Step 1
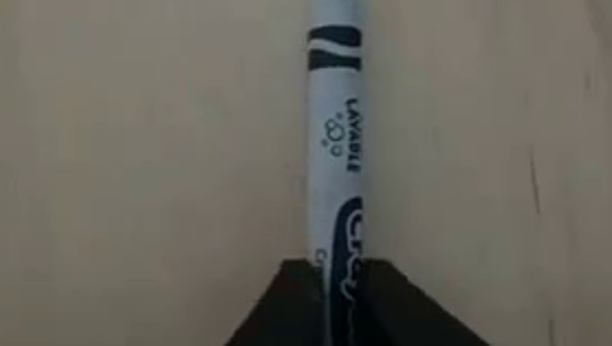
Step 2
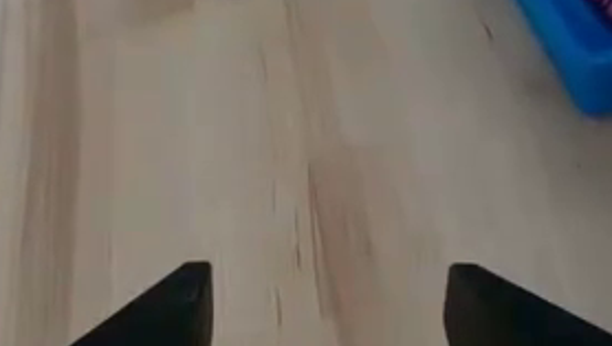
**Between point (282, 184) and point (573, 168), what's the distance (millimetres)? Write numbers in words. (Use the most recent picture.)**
One hundred fifteen millimetres.

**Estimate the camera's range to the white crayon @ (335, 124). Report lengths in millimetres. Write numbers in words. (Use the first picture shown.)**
One hundred eight millimetres.

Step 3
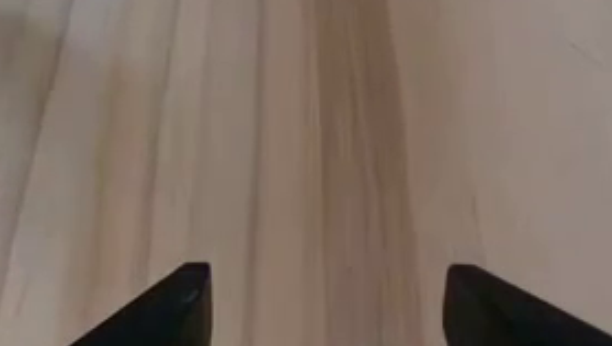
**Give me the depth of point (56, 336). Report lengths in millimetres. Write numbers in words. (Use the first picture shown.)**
One hundred seven millimetres.

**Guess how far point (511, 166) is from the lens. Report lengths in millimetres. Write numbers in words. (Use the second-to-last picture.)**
Two hundred eighty-two millimetres.

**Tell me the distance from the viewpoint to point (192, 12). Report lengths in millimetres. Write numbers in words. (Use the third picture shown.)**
Two hundred ninety-six millimetres.

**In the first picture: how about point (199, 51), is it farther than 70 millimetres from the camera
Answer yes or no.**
Yes.

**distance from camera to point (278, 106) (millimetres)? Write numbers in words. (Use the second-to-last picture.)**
Three hundred twenty-four millimetres.

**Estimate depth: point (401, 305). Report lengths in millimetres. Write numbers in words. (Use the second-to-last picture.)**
Two hundred sixty-six millimetres.

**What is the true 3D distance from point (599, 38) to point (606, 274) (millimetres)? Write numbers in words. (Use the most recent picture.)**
Eighty-one millimetres.

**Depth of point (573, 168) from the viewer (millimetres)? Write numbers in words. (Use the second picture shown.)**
Two hundred seventy-five millimetres.

